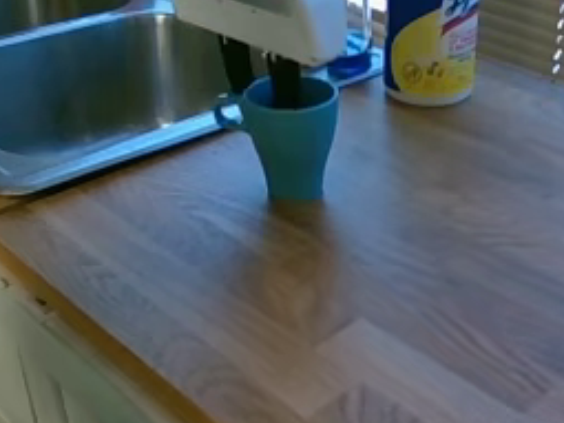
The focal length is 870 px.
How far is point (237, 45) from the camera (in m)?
0.793
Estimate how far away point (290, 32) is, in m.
0.710
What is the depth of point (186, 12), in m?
0.804
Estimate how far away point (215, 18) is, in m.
0.776
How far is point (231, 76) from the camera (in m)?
0.815
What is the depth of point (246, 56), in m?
0.805
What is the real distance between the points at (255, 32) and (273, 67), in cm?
3.5
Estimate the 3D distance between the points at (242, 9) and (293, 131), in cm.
12.0
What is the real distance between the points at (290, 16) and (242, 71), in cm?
12.3
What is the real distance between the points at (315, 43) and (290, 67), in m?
0.066
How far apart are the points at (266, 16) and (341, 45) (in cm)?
6.9
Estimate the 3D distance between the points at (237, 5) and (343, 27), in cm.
10.3
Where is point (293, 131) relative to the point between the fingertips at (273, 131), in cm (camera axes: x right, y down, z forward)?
2.1, 0.3, -2.8
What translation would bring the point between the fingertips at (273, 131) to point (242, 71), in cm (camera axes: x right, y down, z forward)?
-2.6, -5.3, -2.2
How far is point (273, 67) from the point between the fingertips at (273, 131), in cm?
8.4
